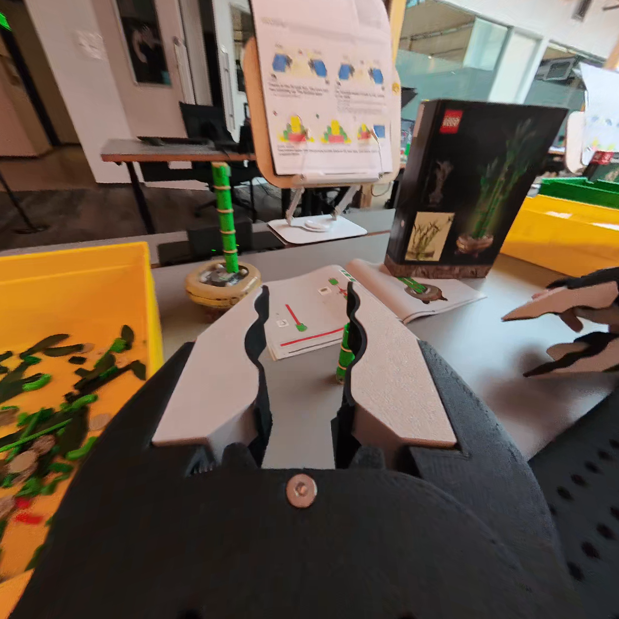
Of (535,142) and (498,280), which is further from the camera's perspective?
(498,280)

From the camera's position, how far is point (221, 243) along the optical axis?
1.724 feet

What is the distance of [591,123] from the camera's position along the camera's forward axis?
1061mm

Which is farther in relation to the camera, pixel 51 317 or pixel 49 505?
pixel 51 317

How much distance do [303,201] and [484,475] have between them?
2.321 metres

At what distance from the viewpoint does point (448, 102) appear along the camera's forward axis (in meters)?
0.342

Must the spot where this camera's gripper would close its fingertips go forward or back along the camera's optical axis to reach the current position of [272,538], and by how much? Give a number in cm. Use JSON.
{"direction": "back", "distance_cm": 10.9}

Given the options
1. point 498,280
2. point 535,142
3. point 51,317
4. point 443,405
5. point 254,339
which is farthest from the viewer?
point 498,280

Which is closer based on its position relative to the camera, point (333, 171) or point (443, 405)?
point (443, 405)

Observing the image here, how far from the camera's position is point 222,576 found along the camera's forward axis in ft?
0.133

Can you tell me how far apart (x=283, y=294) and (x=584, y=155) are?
1468 mm

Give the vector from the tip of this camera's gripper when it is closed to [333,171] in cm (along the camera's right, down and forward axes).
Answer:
(5.1, -27.0, 38.2)

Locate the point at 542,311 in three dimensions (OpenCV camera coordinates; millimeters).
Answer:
(245, 2, 273)

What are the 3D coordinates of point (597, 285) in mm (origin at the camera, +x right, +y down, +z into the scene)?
(290, -25, 262)

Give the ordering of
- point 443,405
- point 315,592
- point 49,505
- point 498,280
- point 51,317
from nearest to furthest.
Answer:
point 315,592 → point 443,405 → point 49,505 → point 51,317 → point 498,280

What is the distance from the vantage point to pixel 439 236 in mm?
447

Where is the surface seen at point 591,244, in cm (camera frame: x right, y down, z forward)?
(52.7, -12.2, 48.6)

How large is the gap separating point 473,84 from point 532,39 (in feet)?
4.439

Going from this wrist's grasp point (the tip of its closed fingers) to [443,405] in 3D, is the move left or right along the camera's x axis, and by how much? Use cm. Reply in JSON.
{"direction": "right", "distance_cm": 3.7}

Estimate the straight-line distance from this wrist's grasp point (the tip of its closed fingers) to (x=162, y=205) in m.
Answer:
3.700

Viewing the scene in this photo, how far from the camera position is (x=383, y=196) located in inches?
148.21

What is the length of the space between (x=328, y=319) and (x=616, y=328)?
1.064 feet

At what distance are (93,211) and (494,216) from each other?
12.142ft

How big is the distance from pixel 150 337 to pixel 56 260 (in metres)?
0.201

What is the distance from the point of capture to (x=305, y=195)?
2.125 m

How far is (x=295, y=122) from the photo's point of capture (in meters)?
0.486

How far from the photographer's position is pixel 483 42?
14.558 ft
